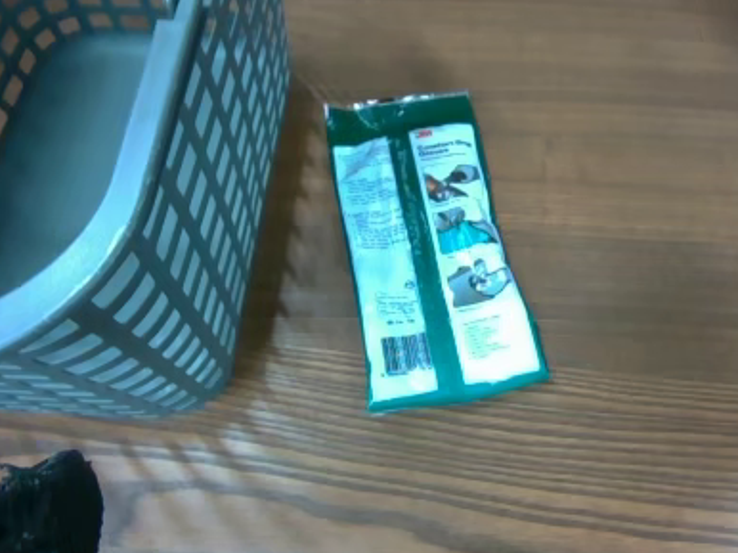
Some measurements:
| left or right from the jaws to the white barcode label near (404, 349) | left |
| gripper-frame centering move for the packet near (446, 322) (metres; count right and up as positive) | (-0.004, -0.180) |
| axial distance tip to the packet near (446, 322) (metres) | 0.344 |
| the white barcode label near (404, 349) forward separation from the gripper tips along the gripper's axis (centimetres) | 32.5 |
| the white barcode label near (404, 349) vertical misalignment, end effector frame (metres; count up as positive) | -0.193 |
